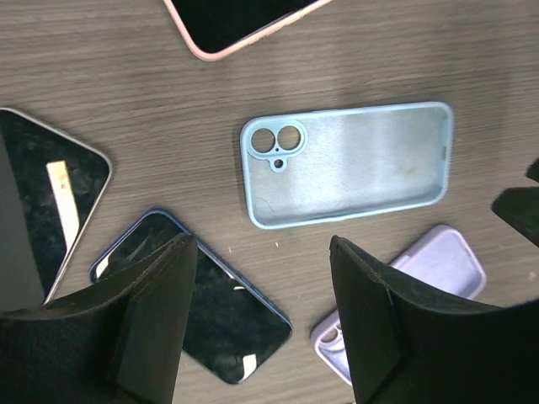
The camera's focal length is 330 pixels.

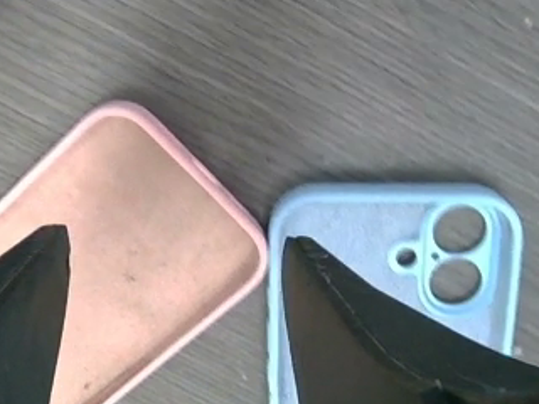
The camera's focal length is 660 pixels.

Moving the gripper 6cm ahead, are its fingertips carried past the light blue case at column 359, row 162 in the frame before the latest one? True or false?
false

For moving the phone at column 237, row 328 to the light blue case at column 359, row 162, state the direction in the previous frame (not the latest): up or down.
up

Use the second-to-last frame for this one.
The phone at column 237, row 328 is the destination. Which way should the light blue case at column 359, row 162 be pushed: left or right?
left

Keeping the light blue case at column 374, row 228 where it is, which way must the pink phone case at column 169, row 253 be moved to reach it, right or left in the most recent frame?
right

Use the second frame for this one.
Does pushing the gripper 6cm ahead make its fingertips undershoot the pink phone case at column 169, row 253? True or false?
false

